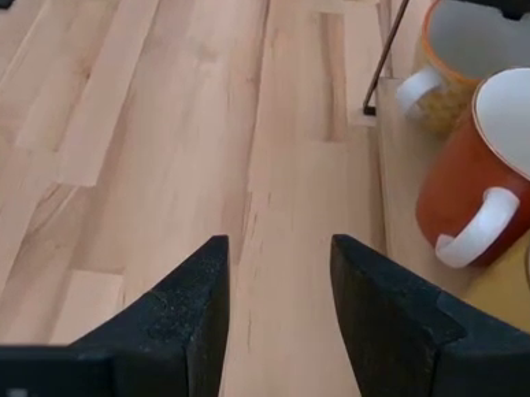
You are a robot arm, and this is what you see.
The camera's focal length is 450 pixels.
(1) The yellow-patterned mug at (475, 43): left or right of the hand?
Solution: right
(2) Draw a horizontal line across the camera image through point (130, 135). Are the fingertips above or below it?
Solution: below
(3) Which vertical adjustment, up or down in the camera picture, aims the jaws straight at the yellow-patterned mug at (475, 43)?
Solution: up
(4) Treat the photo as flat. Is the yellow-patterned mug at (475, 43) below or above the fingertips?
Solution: above
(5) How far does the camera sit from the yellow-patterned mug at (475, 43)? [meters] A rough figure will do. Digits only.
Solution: 0.35
